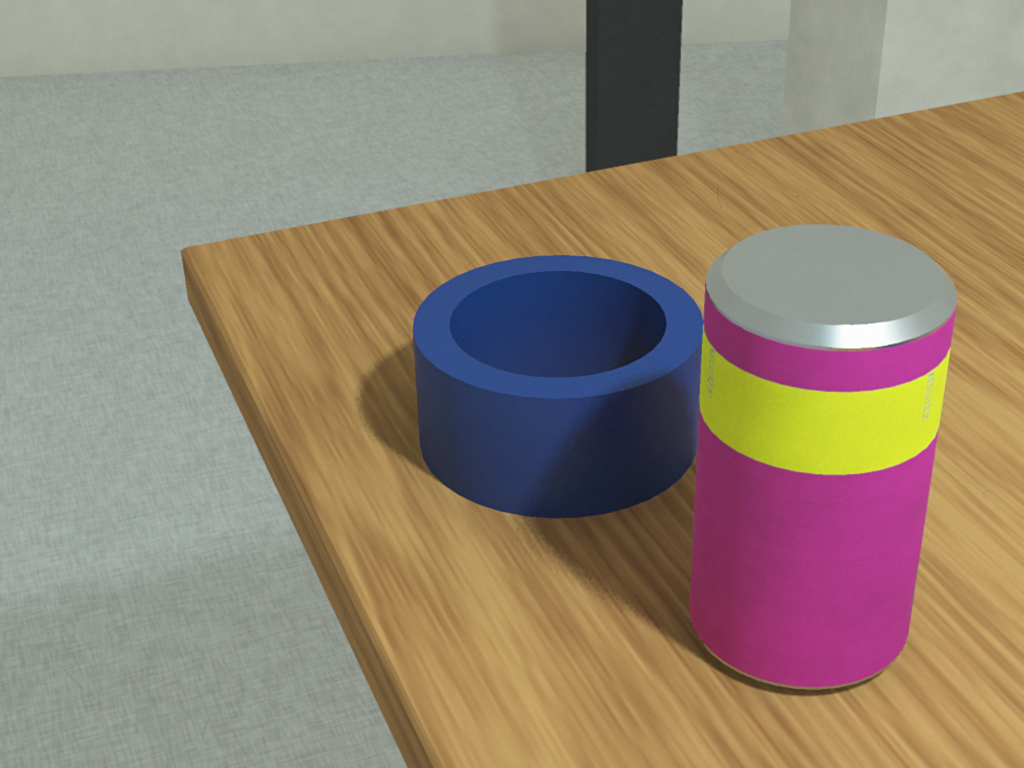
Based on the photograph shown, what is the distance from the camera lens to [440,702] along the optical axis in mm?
452

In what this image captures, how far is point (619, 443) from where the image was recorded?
516mm

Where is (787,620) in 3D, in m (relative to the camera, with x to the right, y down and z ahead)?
(0.077, 0.066, 0.436)

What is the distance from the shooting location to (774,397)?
0.402 m

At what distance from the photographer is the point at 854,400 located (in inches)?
15.60

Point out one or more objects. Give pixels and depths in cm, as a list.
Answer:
- can [816,450]: 40.5 cm

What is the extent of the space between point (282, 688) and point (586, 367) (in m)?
0.935

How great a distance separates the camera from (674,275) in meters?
0.675

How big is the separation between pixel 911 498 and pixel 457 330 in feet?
0.639

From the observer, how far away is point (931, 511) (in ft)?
1.726

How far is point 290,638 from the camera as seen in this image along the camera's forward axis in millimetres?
1512

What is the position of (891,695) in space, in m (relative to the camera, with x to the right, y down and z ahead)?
(0.110, 0.090, 0.451)

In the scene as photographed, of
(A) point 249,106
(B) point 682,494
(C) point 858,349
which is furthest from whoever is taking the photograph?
(A) point 249,106

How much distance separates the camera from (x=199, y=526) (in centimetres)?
166.9

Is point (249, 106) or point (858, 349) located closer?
point (858, 349)

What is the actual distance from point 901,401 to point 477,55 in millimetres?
2576

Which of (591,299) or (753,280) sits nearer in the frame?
(753,280)

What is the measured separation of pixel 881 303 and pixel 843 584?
0.081 metres
